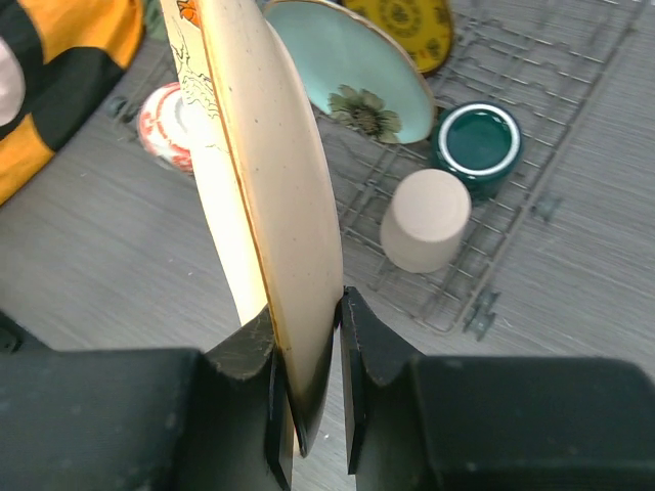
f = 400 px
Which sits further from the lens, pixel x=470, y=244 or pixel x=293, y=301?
Pixel x=470, y=244 is further.

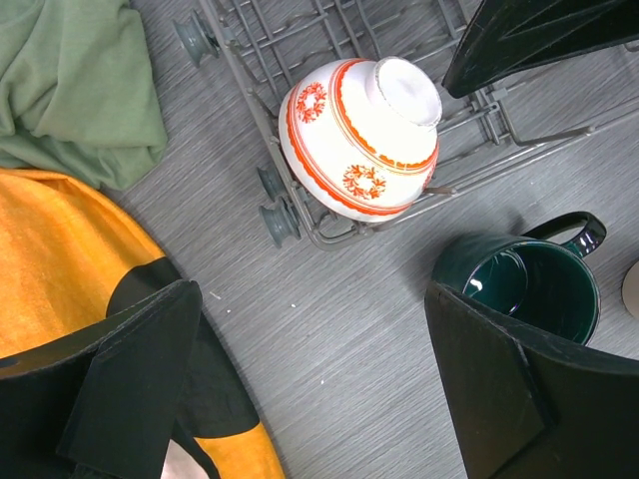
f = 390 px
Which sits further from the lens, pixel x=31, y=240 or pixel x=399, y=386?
Pixel x=399, y=386 is further.

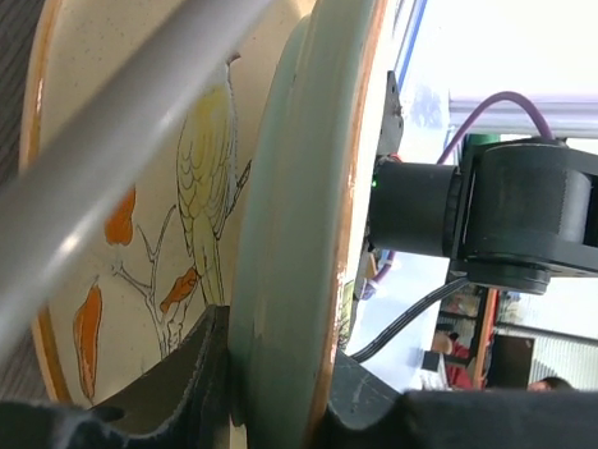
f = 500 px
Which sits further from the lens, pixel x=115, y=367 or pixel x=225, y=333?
Pixel x=115, y=367 is further.

